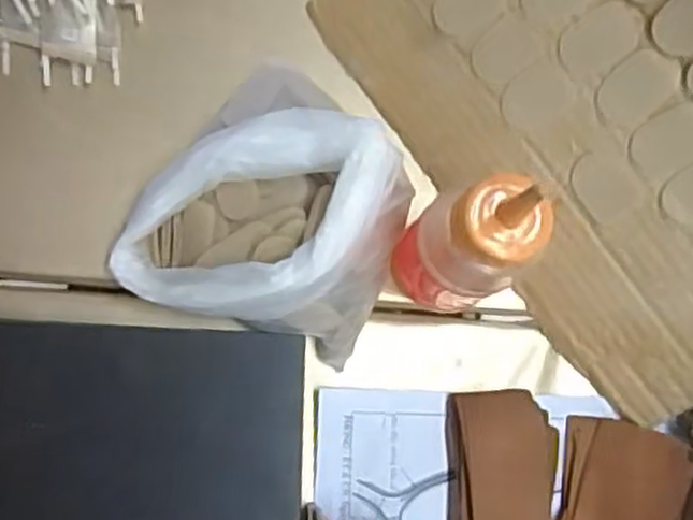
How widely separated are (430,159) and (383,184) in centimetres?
5.8

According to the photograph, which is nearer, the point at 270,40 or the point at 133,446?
the point at 133,446

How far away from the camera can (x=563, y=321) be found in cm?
42.1

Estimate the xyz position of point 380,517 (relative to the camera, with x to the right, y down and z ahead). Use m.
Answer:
(0.017, 0.127, 0.399)

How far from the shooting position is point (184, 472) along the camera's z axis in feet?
1.255

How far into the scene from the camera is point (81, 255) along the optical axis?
406mm

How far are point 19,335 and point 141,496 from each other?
97 mm

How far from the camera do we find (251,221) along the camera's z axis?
1.257 ft

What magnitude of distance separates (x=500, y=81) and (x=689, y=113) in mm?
88

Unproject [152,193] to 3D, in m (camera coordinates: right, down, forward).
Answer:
(-0.093, -0.032, 0.381)

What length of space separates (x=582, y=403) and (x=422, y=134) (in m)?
0.160

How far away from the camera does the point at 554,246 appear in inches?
16.38

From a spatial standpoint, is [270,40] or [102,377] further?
[270,40]

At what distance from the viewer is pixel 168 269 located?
38.8 centimetres

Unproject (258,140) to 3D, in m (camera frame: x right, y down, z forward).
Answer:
(-0.041, -0.056, 0.376)

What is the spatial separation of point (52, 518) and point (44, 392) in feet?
0.192

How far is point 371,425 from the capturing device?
406mm

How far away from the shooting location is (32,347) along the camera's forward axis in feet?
1.236

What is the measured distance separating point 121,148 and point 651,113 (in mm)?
261

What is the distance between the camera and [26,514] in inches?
14.30
